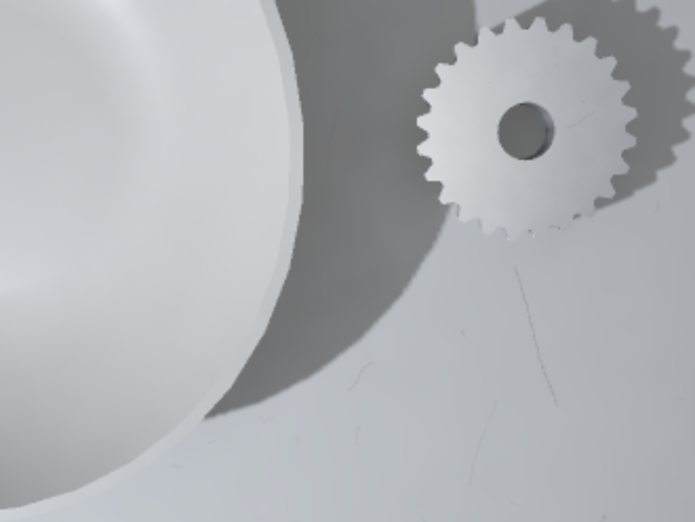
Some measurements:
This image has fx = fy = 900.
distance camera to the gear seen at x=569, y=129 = 210 millimeters
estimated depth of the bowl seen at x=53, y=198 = 235 millimeters
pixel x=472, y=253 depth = 232 millimeters
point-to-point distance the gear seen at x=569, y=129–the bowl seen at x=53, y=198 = 130 millimeters
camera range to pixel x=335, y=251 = 235 millimeters
